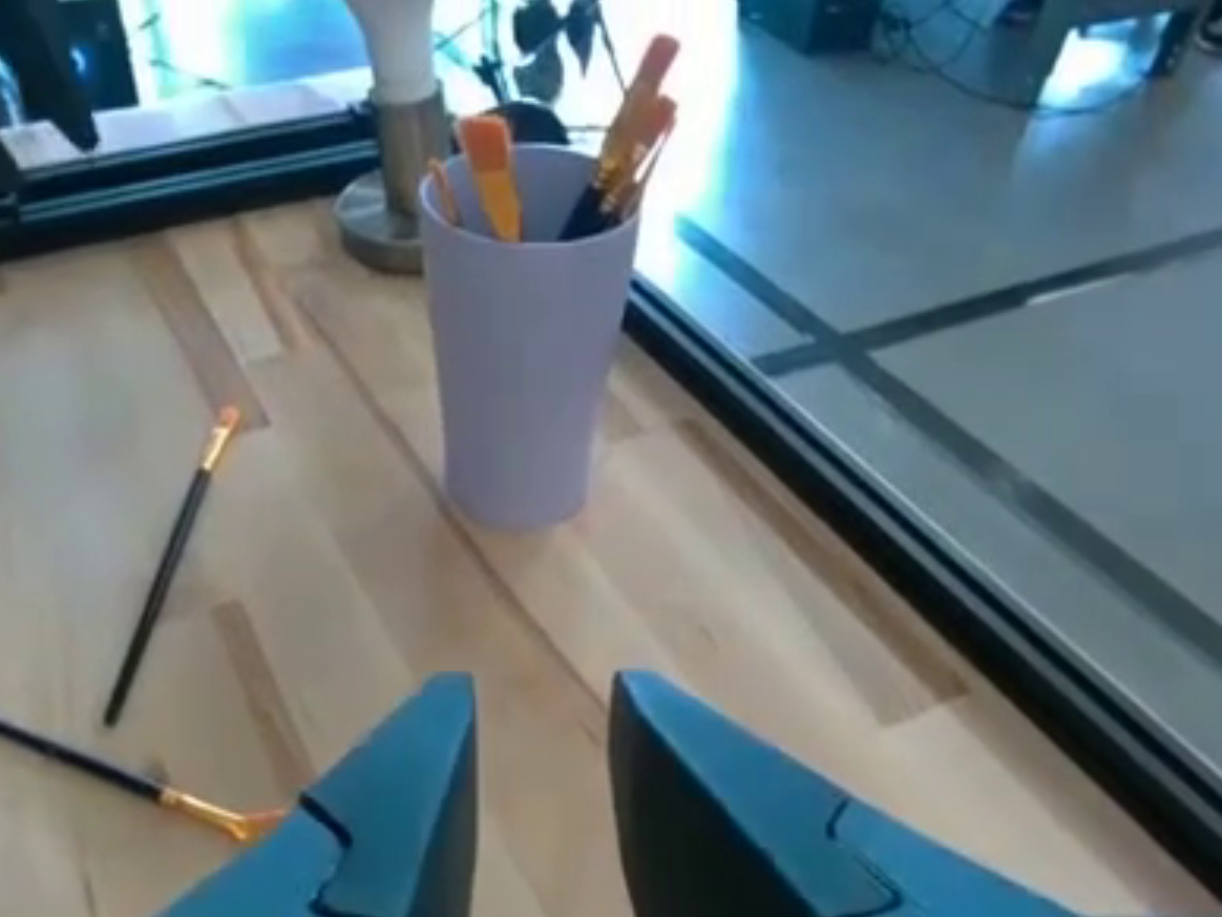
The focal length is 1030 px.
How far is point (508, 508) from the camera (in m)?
0.410
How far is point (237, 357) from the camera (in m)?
0.502
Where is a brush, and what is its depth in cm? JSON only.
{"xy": [483, 130], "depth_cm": 28.6}
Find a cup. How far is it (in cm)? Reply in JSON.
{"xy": [524, 294], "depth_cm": 33.5}
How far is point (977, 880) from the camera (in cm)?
6.3
